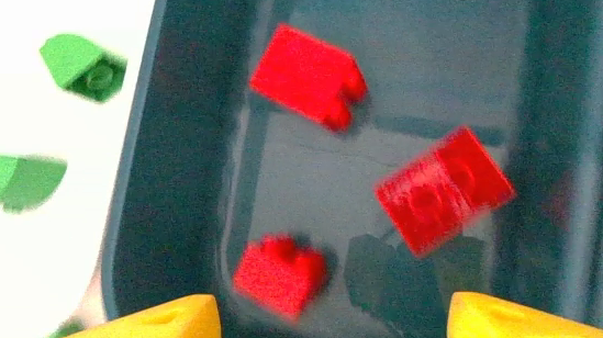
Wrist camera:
If a finger tracing straight across the picture must touch the red lego near (451,184) before the hollow green brick near (82,69), does it start from the right or left?
right
Which side of the red lego near (451,184), right or left as the camera sees it, would you poke so that it slides closer to the hollow green brick near (82,69)?
right
